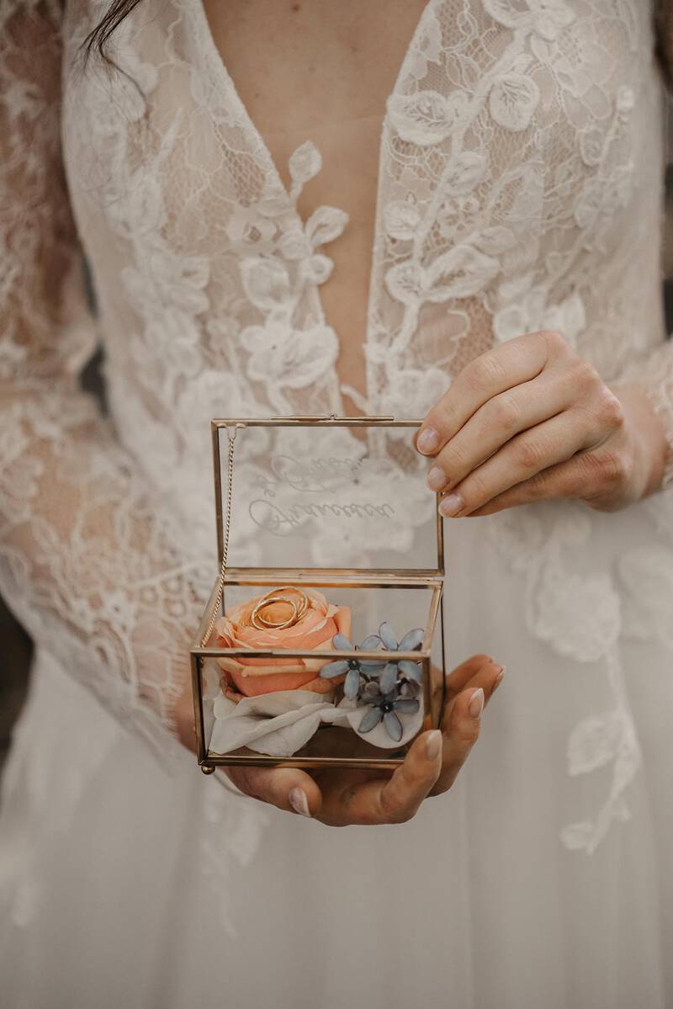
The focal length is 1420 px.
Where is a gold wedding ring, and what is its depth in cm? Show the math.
Pixel: (279, 598)
Edges: (251, 622), (307, 597)
Span in the image = √((307 - 251)² + (622 - 597)²) = 61 px
Physical span ≈ 2.0 cm
Distance = focal length × physical span / span in the image = 1420 × 2.0 / 61 = 46.6 cm
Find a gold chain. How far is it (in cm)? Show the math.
Pixel: (227, 527)
Edges: (205, 645), (235, 427)
Span in the image = √((235 - 205)² + (645 - 427)²) = 220 px
Physical span ≈ 8.5 cm
Distance = focal length × physical span / span in the image = 1420 × 8.5 / 220 = 54.9 cm
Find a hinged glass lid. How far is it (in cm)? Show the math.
Pixel: (325, 497)
Edges: (216, 477), (440, 520)
Span in the image = √((440 - 216)² + (520 - 477)²) = 228 px
Physical span ≈ 8.8 cm
Distance = focal length × physical span / span in the image = 1420 × 8.8 / 228 = 54.8 cm
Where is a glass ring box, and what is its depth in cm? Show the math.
Pixel: (321, 597)
Edges: (309, 767), (333, 416)
Span in the image = √((333 - 309)² + (767 - 416)²) = 352 px
Physical span ≈ 12.3 cm
Distance = focal length × physical span / span in the image = 1420 × 12.3 / 352 = 49.6 cm
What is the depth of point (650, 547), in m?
0.580
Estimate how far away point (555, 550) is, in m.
0.570
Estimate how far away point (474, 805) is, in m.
0.552
